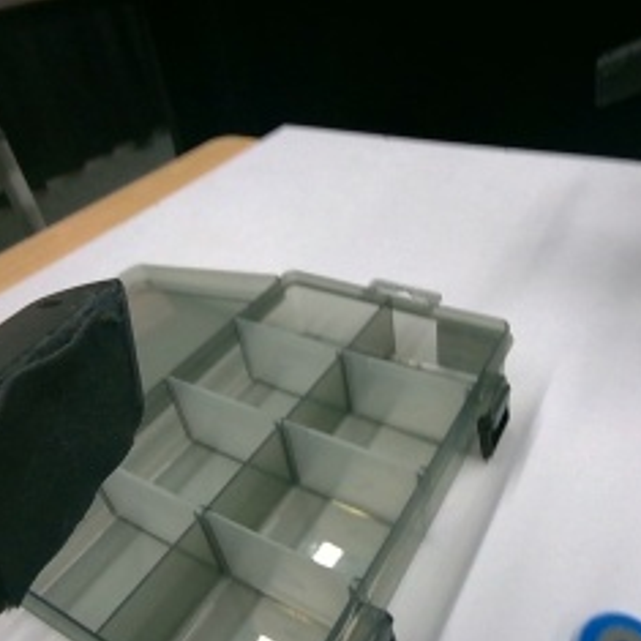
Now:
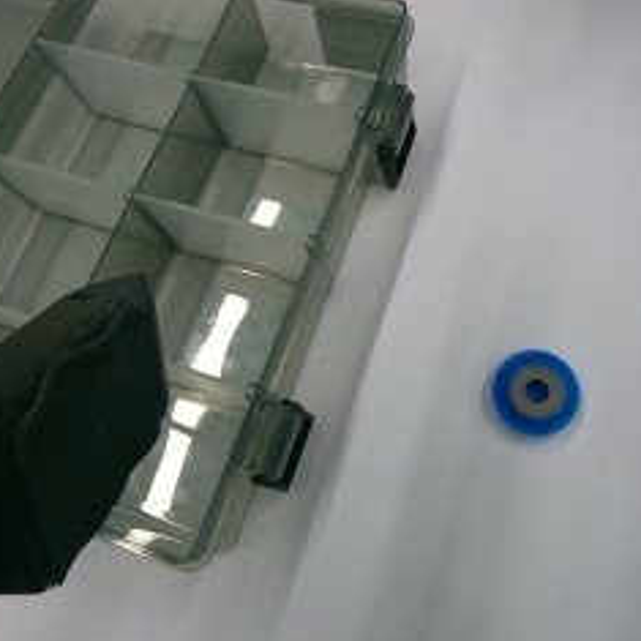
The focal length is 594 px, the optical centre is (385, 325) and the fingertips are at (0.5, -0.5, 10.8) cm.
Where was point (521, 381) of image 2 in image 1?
out of view
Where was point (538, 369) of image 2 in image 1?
[624, 632]
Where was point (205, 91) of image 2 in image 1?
[350, 364]
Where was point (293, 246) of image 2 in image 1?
[403, 476]
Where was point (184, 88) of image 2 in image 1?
[332, 360]
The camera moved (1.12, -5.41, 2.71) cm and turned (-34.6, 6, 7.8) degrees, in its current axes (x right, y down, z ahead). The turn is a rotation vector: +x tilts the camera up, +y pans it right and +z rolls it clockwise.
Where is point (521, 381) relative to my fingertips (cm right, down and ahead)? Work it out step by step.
Same point in image 1: out of view, so can't triangulate
Depth by eye ≈ 19.8 cm
Right of the camera = (x - centre x) · depth / focal length = (521 - 385) · 19.8 / 594 = 4.5 cm
Down from the camera = (y - centre y) · depth / focal length = (381 - 325) · 19.8 / 594 = 1.9 cm
Offset = (right, down, depth) - fingertips = (4.5, 1.9, 19.8) - (0.5, -0.5, 10.8) = (4.0, 2.4, 9.0) cm
Between the fingers? no
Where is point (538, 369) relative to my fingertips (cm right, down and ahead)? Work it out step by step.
Same point in image 1: (624, 632)
Lens distortion: small
Without the rotation = (624, 632) rotated by (34.6, -6, -7.8) degrees = (546, 220)
Shift in y = 220 - 369 = -149 px
Pixels from centre = 220 - 325 = -105 px
Depth = (focal length · move down - pixels from centre · move ahead) / shift = (594 · (-5.41) - (-105) · 2.71) / (-149) = (-3213.54 - (-284.55)) / (-149) = -2928.99 / (-149) = 19.7 cm
Right of the camera = (x - centre x) · depth / focal length = (538 - 385) · 19.7 / 594 = 5.1 cm
Down from the camera = (y - centre y) · depth / focal length = (369 - 325) · 19.7 / 594 = 1.5 cm
Offset = (right, down, depth) - fingertips = (5.1, 1.5, 19.7) - (0.5, -0.5, 10.8) = (4.6, 2.0, 8.9) cm
Between the fingers? no
